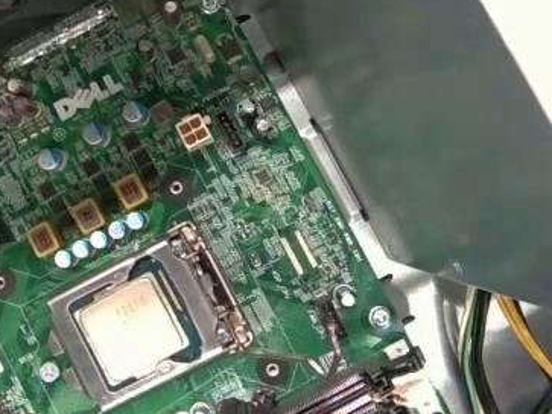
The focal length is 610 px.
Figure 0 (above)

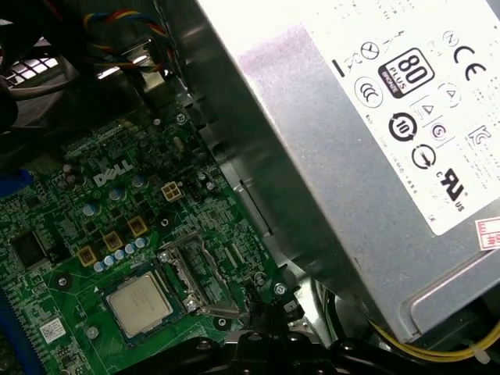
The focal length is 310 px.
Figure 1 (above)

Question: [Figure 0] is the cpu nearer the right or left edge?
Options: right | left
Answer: left

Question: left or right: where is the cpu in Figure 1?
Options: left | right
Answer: left

